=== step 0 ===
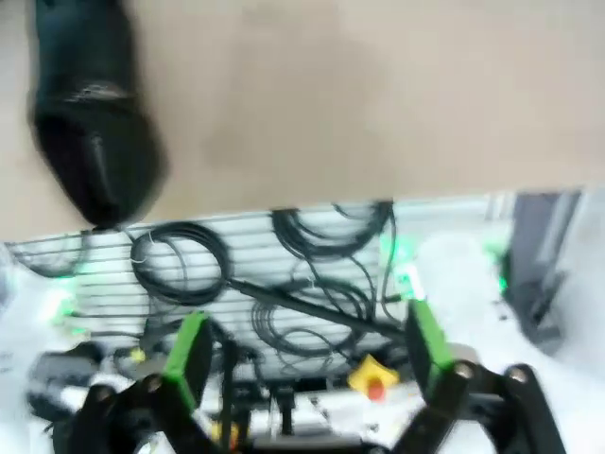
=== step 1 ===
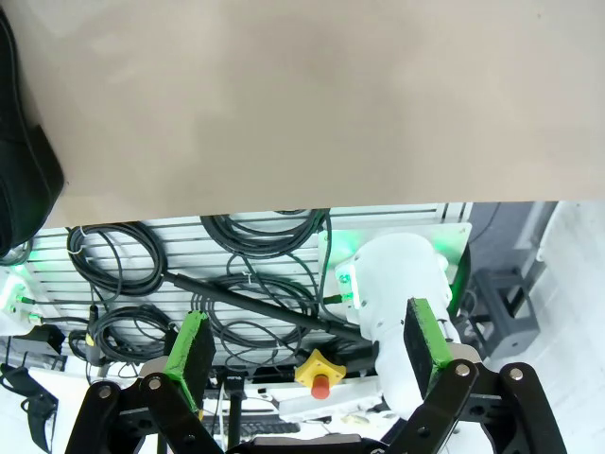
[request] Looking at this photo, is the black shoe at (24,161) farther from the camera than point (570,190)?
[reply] no
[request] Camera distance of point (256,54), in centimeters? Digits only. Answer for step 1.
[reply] 21.1
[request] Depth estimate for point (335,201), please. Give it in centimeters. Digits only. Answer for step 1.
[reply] 29.5
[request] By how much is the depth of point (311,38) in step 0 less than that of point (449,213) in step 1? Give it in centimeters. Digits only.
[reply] 24.0
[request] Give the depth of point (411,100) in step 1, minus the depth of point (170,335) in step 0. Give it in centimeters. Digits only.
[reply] -43.2
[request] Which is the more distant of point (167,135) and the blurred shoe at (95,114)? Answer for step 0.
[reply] point (167,135)
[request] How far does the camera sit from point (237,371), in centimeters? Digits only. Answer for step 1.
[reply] 74.8
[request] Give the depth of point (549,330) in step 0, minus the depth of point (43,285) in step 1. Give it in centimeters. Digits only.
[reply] 86.8
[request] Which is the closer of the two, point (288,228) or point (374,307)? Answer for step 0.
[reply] point (288,228)
